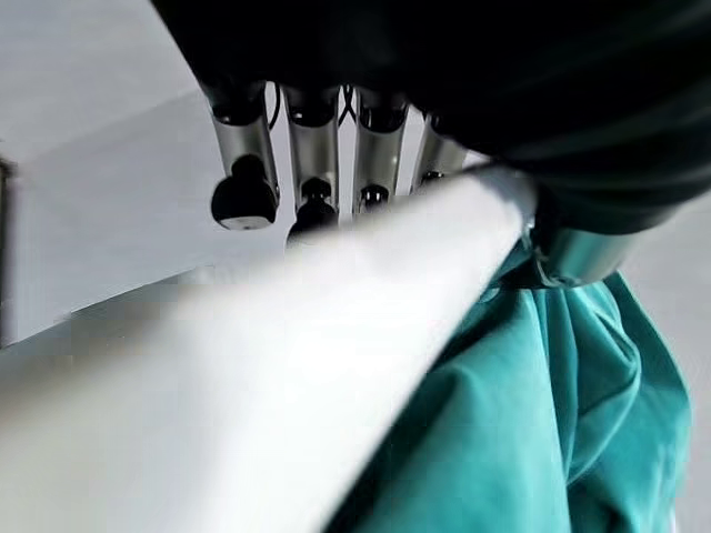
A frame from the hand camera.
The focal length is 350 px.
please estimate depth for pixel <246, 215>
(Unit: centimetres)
12.3
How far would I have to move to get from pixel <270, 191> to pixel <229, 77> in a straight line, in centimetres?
5.7
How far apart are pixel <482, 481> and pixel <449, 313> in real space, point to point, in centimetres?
5.5
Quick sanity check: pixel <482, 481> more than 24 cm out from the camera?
no
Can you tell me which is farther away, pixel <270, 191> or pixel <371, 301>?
pixel <270, 191>
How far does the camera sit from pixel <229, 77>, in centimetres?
7.3
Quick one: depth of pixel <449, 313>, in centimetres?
8.4
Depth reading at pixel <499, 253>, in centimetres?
9.5
